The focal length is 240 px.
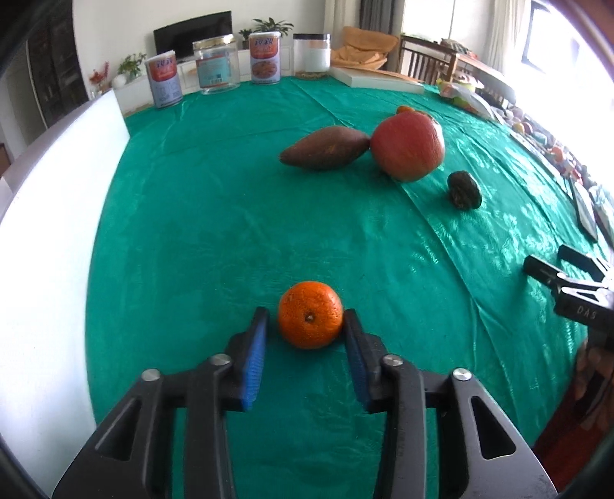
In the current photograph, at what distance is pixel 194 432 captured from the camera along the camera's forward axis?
0.141 ft

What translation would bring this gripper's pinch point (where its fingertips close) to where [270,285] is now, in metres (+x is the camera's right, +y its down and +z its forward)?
(-0.020, -0.016, 0.010)

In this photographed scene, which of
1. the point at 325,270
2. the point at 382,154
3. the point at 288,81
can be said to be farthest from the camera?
the point at 288,81

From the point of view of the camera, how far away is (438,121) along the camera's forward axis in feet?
1.047

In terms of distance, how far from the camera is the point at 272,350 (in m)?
0.118

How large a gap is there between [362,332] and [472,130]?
1.542ft

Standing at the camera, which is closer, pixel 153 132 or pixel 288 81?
pixel 153 132

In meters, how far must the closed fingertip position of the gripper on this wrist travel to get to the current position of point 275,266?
0.037

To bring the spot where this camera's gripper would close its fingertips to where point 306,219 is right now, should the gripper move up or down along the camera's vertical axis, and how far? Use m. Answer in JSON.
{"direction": "up", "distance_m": 0.060}

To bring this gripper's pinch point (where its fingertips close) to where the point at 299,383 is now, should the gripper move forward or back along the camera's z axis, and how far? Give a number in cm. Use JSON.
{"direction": "back", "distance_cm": 2.2}

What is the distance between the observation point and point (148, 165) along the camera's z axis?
222 millimetres

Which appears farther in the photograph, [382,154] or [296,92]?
[296,92]

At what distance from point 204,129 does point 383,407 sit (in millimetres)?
338

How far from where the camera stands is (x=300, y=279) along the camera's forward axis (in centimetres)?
14.3

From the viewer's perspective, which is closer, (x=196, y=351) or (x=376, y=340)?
(x=376, y=340)

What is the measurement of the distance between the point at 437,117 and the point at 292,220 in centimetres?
37.9

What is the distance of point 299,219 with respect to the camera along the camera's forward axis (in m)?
0.171

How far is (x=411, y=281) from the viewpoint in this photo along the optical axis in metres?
0.143

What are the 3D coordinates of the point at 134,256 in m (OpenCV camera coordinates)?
(-0.131, 0.002, 0.149)

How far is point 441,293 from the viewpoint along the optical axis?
138 mm

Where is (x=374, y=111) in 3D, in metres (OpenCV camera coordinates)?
(0.111, -0.225, 0.313)

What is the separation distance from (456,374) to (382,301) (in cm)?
7.5

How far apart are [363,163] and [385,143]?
4.5 cm

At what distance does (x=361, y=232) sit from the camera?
166mm

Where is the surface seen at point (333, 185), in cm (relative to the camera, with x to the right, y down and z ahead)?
(2.5, -5.8, 19.5)

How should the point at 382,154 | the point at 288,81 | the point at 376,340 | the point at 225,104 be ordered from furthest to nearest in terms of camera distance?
the point at 288,81, the point at 225,104, the point at 382,154, the point at 376,340

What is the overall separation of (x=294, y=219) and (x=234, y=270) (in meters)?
0.058
